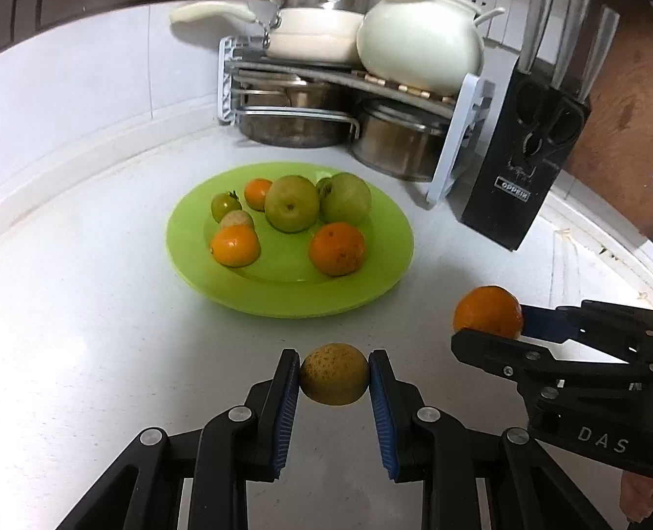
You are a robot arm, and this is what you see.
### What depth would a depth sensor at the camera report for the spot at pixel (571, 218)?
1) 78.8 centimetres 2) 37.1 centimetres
2

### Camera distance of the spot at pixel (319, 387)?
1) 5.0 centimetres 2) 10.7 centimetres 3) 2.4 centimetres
2

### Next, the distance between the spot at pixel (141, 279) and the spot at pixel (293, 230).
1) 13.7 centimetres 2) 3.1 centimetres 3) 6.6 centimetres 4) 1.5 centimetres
1

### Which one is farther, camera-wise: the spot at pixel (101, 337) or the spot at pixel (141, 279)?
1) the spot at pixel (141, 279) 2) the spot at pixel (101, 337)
1

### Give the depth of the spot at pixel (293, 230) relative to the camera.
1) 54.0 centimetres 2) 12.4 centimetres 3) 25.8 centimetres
3

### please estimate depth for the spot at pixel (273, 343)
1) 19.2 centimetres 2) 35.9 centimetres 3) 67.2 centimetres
1

